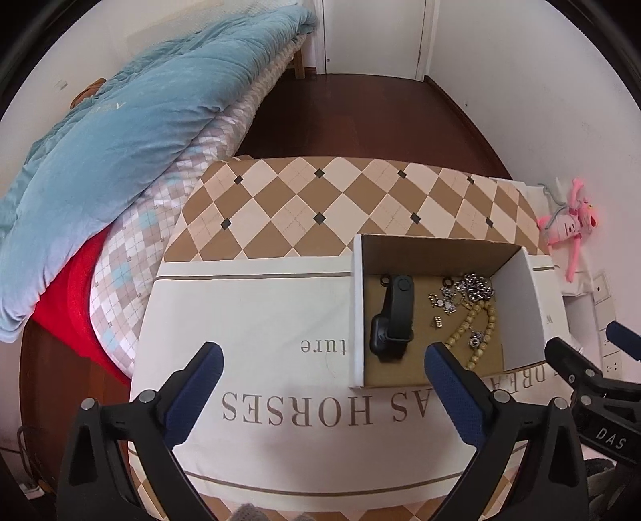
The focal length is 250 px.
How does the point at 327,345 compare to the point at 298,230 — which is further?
the point at 298,230

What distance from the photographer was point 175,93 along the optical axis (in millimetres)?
267

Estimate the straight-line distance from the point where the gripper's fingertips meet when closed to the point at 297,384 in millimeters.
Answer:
109

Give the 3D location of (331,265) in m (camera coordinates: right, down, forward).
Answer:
(0.010, -0.008, 0.266)

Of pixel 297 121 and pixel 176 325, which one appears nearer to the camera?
pixel 176 325

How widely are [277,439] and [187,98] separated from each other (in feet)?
1.598

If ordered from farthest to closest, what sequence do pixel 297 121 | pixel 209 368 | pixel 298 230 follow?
pixel 297 121
pixel 298 230
pixel 209 368

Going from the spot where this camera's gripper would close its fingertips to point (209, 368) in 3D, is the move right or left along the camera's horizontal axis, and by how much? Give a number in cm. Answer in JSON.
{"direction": "left", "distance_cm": 4.9}

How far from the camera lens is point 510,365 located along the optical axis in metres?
0.191

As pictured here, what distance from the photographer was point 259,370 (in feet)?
0.712

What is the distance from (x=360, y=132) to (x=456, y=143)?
56.4 cm

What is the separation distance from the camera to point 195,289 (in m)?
0.257

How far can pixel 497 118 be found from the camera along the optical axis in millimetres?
843

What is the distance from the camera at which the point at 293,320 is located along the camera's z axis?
0.240 metres

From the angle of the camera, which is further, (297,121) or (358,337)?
(297,121)

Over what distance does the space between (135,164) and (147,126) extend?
0.199 feet

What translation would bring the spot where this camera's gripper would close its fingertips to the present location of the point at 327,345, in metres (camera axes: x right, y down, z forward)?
(0.005, 0.035, 0.097)

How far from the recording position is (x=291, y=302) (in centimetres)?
24.8

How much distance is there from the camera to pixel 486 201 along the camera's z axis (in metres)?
0.306

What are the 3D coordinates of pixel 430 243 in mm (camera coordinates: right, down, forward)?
(94, -25, 200)

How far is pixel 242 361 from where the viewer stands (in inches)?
8.72

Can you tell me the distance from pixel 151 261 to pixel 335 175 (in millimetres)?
286

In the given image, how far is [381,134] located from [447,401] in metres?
1.317

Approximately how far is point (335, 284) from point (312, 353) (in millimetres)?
75

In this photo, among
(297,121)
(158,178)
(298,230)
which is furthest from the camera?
(297,121)

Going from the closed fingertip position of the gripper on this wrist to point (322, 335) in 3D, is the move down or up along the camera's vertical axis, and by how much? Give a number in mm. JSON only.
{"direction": "down", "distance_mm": 26}

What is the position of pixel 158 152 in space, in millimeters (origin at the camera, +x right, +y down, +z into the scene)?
(-252, -185, 284)
